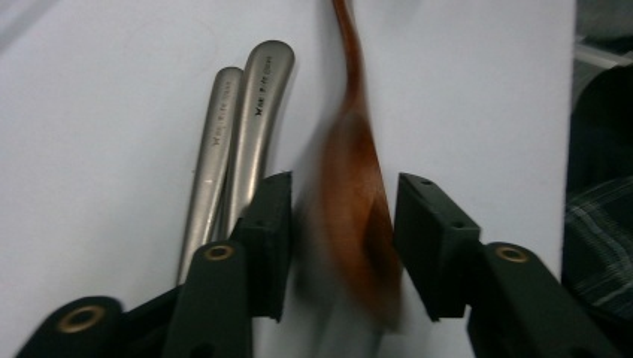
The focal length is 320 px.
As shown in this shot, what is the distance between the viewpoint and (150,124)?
0.401 feet

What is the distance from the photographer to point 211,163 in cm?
11.4

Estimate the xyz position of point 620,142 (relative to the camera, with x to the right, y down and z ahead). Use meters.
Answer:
(0.209, -0.025, 0.220)

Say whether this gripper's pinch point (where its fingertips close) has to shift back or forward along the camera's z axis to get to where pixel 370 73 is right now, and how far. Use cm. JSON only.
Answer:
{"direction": "forward", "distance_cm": 2.3}

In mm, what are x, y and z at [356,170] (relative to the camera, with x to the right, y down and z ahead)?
(12, -2, 96)

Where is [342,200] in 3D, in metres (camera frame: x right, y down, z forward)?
(0.008, 0.006, 0.091)

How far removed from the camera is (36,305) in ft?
0.32

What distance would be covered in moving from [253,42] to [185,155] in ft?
0.19

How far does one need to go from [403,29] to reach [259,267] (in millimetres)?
128

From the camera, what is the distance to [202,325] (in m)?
0.05

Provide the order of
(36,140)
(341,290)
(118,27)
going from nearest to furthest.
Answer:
(341,290) → (36,140) → (118,27)

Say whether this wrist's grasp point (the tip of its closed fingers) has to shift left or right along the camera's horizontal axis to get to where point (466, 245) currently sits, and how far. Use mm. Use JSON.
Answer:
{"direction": "right", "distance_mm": 21}

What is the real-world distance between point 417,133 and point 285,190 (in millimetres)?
65

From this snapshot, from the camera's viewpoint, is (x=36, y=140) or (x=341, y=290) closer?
(x=341, y=290)

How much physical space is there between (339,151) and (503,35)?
0.11 m

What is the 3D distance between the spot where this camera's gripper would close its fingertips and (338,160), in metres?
0.02

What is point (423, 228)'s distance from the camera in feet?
0.25

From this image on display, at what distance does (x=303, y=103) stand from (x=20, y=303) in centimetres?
11.3

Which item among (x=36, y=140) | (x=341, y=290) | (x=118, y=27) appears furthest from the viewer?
(x=118, y=27)

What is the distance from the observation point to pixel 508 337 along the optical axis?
52 mm

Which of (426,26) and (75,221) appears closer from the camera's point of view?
(75,221)

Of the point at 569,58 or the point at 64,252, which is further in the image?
the point at 569,58

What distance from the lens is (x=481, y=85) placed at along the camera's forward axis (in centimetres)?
13.6

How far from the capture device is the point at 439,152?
0.12 m

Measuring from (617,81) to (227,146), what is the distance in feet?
1.05

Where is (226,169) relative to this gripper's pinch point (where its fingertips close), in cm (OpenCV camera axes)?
(-4.2, -1.0, 0.1)

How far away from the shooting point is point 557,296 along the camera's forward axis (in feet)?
0.18
